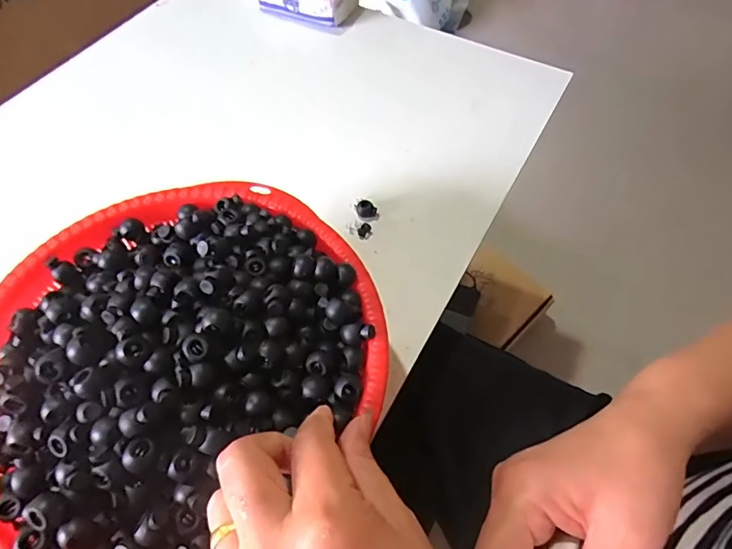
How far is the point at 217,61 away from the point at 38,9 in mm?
821

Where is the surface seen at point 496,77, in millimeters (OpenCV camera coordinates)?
(160, -241, 577)

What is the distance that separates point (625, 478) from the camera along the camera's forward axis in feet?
0.639

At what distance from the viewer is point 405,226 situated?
1.371 ft

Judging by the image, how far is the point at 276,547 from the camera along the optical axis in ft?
0.542

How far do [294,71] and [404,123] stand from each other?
0.553 feet

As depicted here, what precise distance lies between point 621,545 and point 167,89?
0.708m

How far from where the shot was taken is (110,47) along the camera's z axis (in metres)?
0.613

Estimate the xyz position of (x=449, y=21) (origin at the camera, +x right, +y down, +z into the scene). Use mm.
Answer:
(237, -718, 1340)

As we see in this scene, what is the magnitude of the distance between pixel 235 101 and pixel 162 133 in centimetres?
12.1

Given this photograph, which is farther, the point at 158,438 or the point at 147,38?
the point at 147,38

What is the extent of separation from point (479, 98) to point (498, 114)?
3.6 cm

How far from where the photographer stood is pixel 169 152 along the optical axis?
0.713 metres

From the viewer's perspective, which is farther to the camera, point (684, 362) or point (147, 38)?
point (147, 38)

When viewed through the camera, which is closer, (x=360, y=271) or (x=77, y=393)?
(x=77, y=393)

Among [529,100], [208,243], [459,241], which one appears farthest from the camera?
[529,100]

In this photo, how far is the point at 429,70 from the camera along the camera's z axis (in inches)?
23.73

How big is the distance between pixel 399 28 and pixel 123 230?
0.419 meters

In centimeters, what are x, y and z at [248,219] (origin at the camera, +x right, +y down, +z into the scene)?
(-7.6, -3.5, 30.5)

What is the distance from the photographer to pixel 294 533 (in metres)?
0.166

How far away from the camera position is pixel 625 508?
18.9 cm

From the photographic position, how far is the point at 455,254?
0.406m

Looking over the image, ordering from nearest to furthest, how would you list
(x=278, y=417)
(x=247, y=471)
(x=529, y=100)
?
(x=247, y=471), (x=278, y=417), (x=529, y=100)
